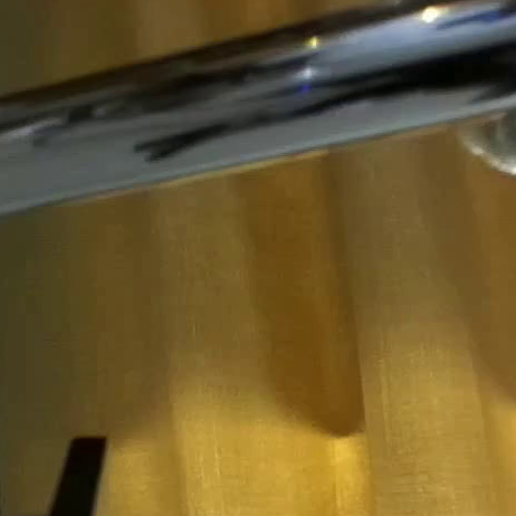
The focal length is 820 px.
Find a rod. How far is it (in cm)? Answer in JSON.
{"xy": [443, 59], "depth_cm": 15.2}
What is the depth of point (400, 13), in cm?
15.5
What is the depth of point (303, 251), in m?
1.024
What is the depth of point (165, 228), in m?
1.015
